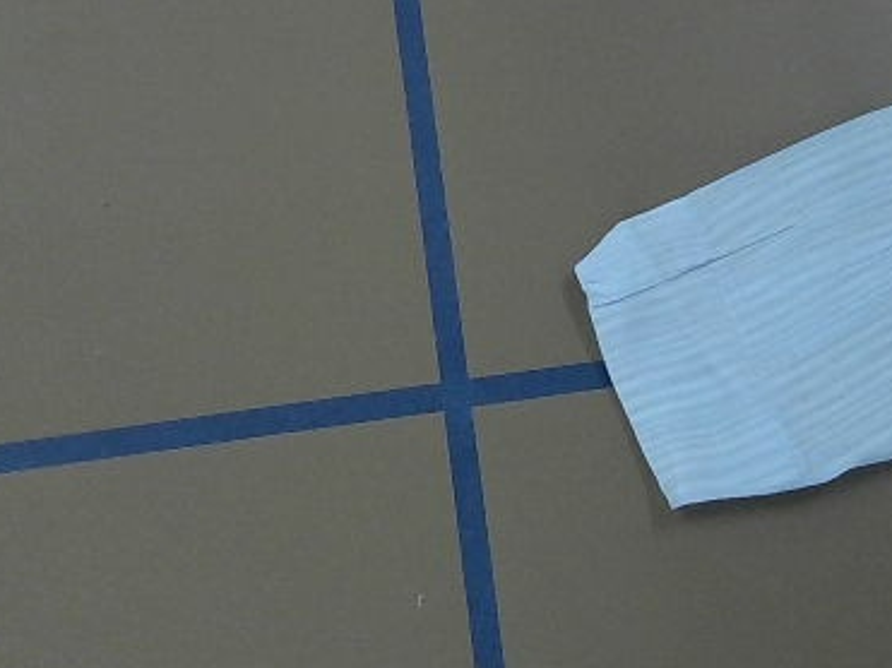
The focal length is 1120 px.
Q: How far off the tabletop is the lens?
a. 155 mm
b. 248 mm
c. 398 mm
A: c
